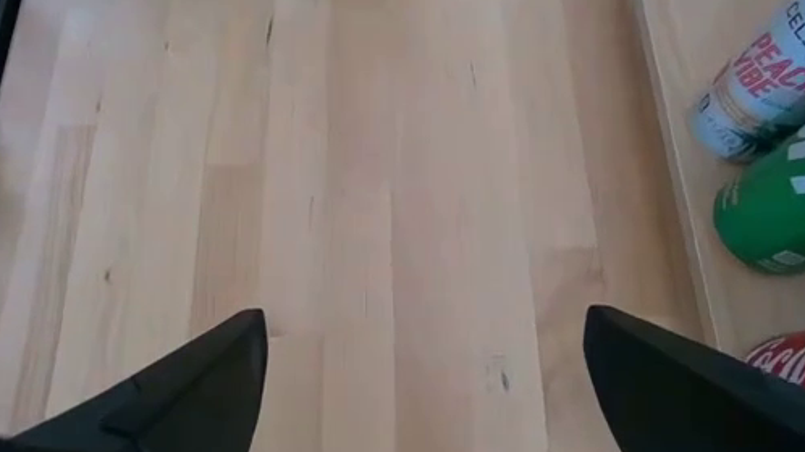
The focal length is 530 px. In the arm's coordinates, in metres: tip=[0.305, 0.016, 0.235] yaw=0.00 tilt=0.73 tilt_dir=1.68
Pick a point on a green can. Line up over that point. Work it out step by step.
Green can: pixel (802, 212)
Where the gripper would land: (424, 411)
Offset right in the image ≈ 0.177 m
Offset up in the image ≈ 0.080 m
Image right, in the arm's axes = (cos(yaw), sin(yaw)) = (cos(0.00), sin(0.00)) = (1.000, 0.000)
Image up, in the arm's axes = (-sin(yaw), cos(yaw)) = (0.000, 1.000)
Move = offset right × image right + offset up × image up = 0.177 × (1.000, 0.000) + 0.080 × (0.000, 1.000) = (0.177, 0.080) m
Target = tip + move = (0.305, 0.016) + (0.177, 0.080) = (0.482, 0.096) m
Length of the move = √(0.177² + 0.080²) = 0.194 m
Lined up to begin with (within 0.02 m)? 0.194 ≥ 0.02, so no
